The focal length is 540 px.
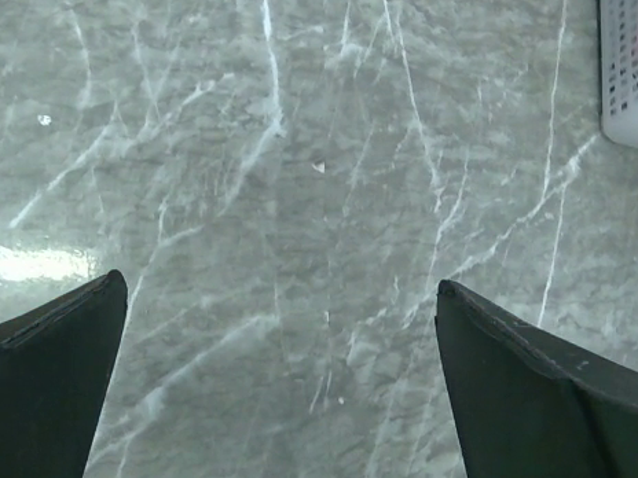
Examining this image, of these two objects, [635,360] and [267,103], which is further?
[635,360]

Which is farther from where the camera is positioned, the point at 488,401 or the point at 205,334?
the point at 205,334

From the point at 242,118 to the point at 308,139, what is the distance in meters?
0.048

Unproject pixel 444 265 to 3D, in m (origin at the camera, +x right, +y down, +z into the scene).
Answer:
(0.093, 0.020, 0.402)

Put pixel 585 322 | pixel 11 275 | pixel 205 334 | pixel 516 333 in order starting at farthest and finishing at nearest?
pixel 585 322 > pixel 205 334 > pixel 11 275 > pixel 516 333

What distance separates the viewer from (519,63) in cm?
45.5

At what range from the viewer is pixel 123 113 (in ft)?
1.083

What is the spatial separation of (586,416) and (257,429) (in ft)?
0.952

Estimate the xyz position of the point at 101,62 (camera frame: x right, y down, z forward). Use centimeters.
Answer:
(-13.7, -11.1, 32.9)

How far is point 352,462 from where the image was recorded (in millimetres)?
357

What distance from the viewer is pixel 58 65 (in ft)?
1.048

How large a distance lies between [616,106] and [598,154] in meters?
0.043

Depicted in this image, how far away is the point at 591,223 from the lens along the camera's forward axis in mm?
461

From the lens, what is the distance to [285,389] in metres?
0.347

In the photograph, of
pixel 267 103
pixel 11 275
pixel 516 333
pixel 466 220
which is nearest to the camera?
pixel 516 333

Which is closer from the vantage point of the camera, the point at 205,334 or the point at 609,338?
the point at 205,334

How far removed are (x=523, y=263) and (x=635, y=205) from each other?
14.2 centimetres

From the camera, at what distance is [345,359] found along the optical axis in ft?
1.195

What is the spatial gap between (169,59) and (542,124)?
12.09 inches

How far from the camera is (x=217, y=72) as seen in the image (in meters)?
0.356

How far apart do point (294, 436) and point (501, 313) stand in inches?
10.20

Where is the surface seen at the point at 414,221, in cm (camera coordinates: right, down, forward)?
(7.0, -1.3, 39.8)

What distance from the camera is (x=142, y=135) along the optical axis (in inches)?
13.10
